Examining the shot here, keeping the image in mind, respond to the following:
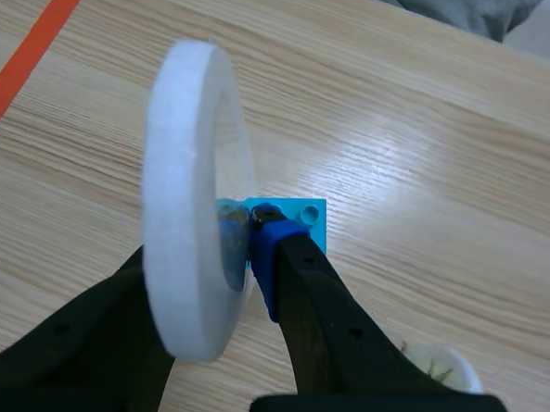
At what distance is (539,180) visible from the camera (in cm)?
27.5

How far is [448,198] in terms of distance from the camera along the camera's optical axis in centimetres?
26.5

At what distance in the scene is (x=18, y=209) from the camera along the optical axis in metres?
0.24

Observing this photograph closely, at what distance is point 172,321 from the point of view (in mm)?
74

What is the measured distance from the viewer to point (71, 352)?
61mm

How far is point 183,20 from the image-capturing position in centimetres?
28.8

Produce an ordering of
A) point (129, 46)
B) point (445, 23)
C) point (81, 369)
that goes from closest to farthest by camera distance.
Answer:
point (81, 369) < point (129, 46) < point (445, 23)

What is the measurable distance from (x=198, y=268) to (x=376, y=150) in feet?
0.74

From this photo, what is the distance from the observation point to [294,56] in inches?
11.29

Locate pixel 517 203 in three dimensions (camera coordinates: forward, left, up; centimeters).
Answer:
(26.8, -18.0, 0.2)

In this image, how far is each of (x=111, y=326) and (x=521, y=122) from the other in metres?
0.33

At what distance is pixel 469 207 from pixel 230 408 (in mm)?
214

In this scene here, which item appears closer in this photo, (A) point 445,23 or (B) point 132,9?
(B) point 132,9

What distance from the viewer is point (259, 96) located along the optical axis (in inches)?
10.82

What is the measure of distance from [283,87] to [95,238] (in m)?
0.17

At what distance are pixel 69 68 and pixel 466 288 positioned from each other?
0.33m

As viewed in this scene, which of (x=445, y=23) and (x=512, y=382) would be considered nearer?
(x=512, y=382)

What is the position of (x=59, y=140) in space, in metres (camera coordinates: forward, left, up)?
(0.253, 0.152, 0.046)

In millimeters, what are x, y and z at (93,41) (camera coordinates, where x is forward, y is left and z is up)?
(277, 140, 128)

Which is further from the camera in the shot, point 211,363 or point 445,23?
point 445,23

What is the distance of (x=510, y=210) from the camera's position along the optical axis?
266 millimetres

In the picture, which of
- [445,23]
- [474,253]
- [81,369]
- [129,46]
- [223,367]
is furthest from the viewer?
[445,23]
